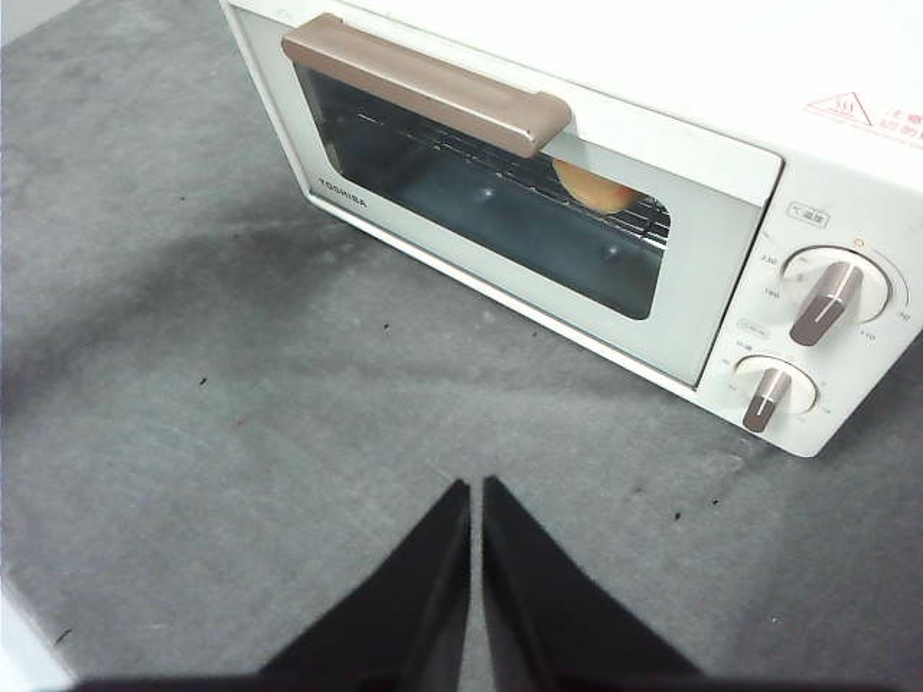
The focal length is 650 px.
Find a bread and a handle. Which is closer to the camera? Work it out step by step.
Bread: pixel (603, 195), depth: about 31.8 cm
Handle: pixel (517, 121), depth: about 24.3 cm
Depths: 24.3 < 31.8
Closer to the camera: handle
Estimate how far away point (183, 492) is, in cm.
38.7
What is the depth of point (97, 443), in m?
0.41
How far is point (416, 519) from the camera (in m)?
0.36
